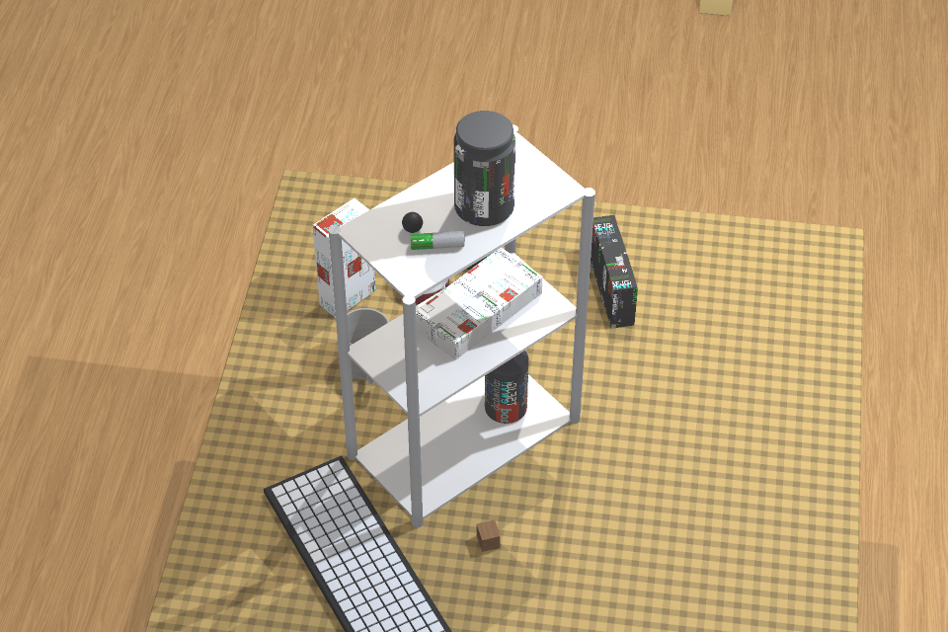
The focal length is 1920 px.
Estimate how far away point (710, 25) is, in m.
4.703
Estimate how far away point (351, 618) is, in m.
2.706
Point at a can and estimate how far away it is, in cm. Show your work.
Location: (508, 390)
Edges: (485, 387), (527, 387)
Size in the image = 527 - 485 = 42 px
Physical size ~ 6.4 cm
Depth = focal length * physical size / size in the image = 1920 * 6.4 / 42 = 292.6 cm
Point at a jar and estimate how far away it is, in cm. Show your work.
Location: (484, 168)
Edges: (484, 111), (484, 225)
Size in the image = 225 - 111 = 114 px
Physical size ~ 15.5 cm
Depth = focal length * physical size / size in the image = 1920 * 15.5 / 114 = 261.1 cm
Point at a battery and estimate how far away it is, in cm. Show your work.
Location: (437, 240)
Edges: (411, 241), (464, 238)
Size in the image = sqrt((464 - 411)**2 + (241 - 238)**2) = 53 px
Physical size ~ 7.0 cm
Depth = focal length * physical size / size in the image = 1920 * 7.0 / 53 = 253.6 cm
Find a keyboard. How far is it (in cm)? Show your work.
Location: (352, 552)
Edges: (318, 585), (392, 538)
Size in the image = sqrt((392 - 318)**2 + (585 - 538)**2) = 88 px
Physical size ~ 12.9 cm
Depth = focal length * physical size / size in the image = 1920 * 12.9 / 88 = 281.5 cm
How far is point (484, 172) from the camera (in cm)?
246.4
